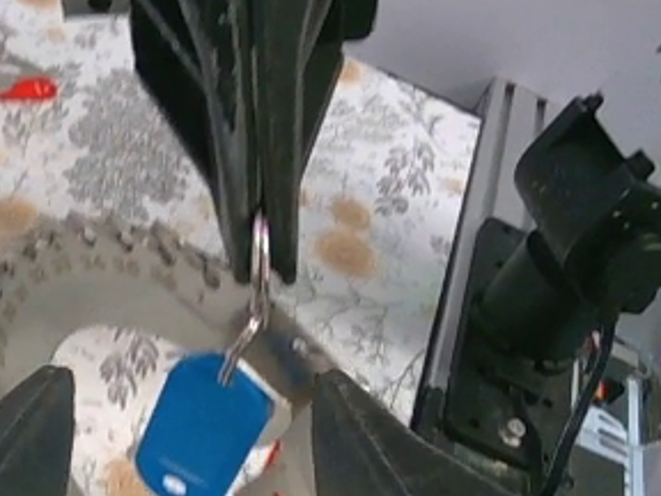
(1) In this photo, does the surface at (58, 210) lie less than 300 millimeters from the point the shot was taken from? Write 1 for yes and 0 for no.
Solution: 0
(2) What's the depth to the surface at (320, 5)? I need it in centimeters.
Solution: approx. 19.1 centimeters
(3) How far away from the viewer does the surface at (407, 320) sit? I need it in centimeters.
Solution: approx. 53.9 centimeters
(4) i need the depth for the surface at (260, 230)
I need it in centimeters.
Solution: approx. 16.7 centimeters
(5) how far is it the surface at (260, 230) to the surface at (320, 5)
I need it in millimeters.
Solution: approx. 54 millimeters
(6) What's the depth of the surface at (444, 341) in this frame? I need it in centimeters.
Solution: approx. 53.3 centimeters
